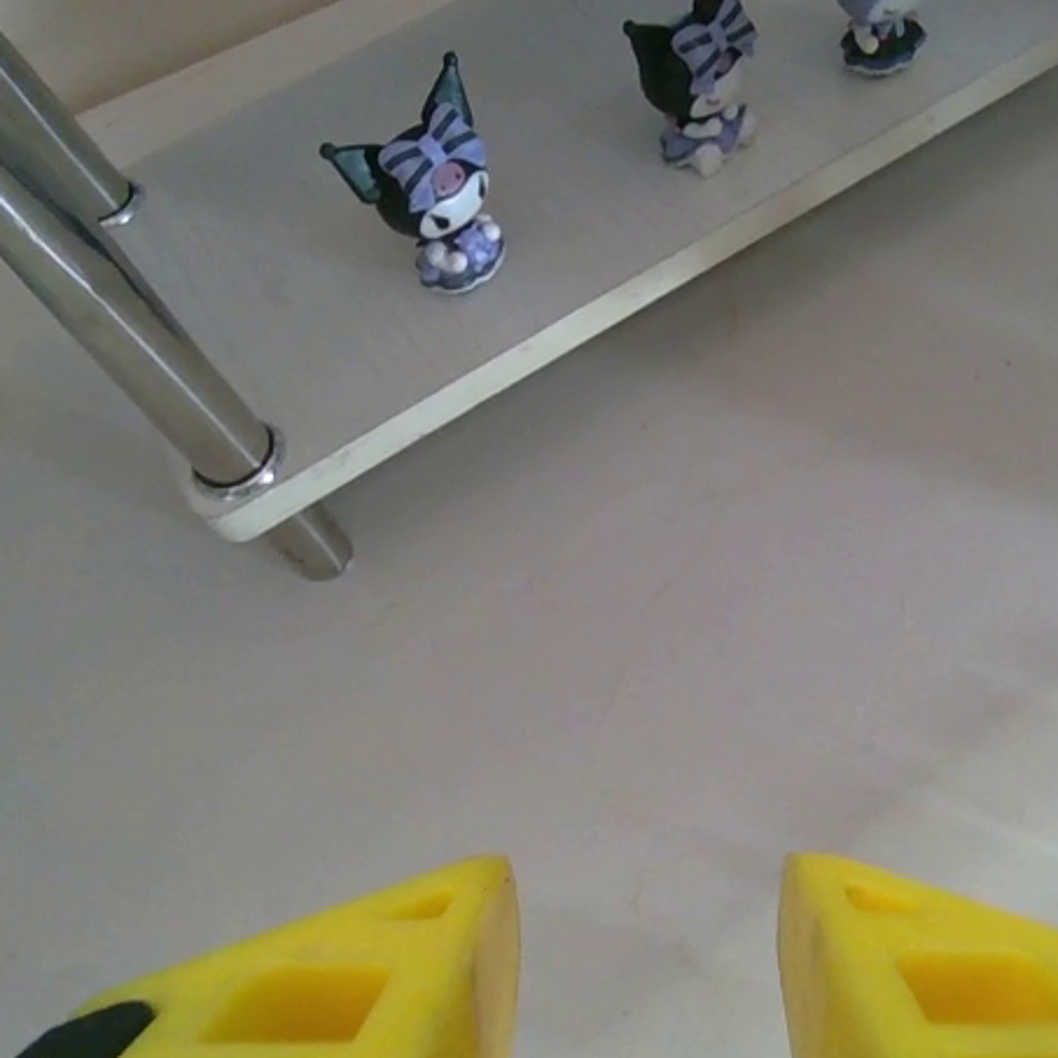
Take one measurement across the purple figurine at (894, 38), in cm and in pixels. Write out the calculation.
Real size ≈ 3.0 cm
Edge pixels: (844, 38), (926, 38)
Size in the image = 926 - 844 = 82 px
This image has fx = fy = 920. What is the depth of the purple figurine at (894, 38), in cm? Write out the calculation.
Distance = focal length × real size / size in the image = 920 × 3.0 / 82 = 33.7 cm
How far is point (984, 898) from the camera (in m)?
0.261
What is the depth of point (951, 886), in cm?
26.4
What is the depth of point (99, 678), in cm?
33.7
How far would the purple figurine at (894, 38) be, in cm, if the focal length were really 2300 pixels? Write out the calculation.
Distance = focal length × real size / size in the image = 2300 × 3.0 / 82 = 84.1 cm
